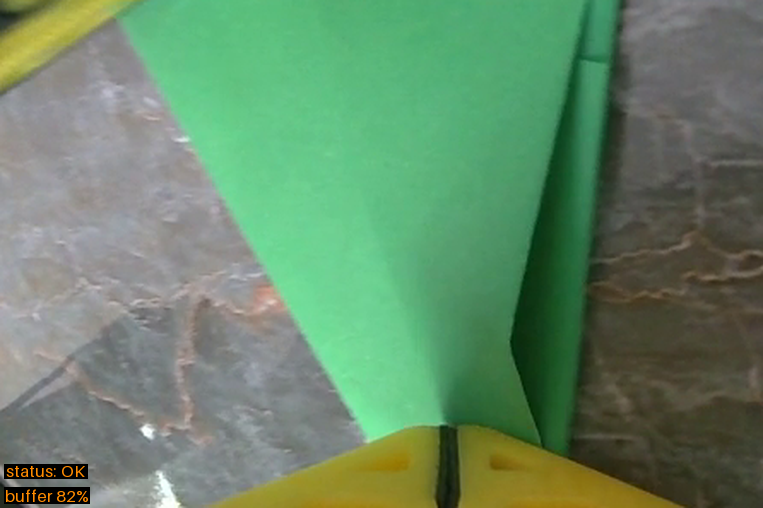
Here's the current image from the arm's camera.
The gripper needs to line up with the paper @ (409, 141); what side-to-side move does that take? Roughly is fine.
5 mm to the left or so.

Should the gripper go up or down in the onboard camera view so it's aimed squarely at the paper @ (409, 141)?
It has to go up to point at the paper @ (409, 141).

